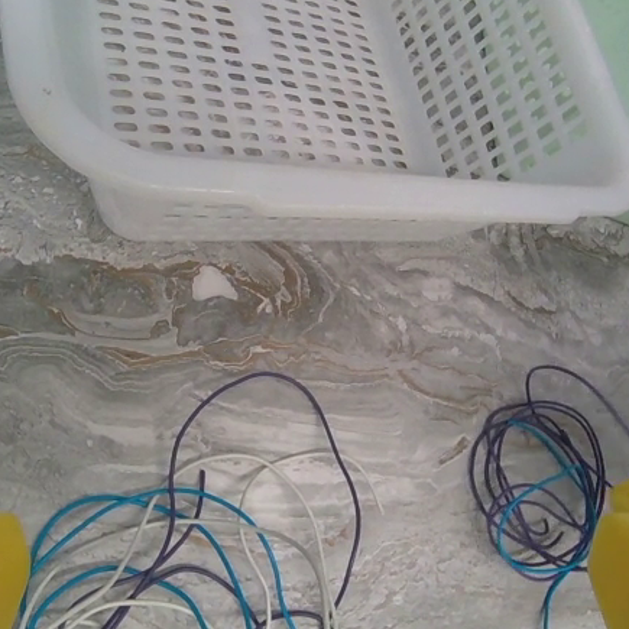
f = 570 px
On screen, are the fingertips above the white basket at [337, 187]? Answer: no
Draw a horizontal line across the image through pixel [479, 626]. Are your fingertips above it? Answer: yes
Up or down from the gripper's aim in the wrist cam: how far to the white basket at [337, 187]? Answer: 3.6 centimetres up
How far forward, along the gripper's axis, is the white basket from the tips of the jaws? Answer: 11.0 centimetres
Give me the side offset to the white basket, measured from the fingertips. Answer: 0.9 centimetres to the right
